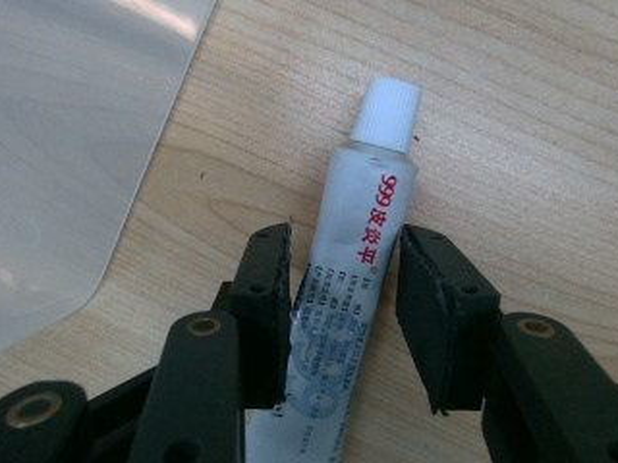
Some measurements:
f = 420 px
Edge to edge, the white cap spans 0.012 m.
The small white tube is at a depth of 0.094 m.
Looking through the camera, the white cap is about 0.089 m away.
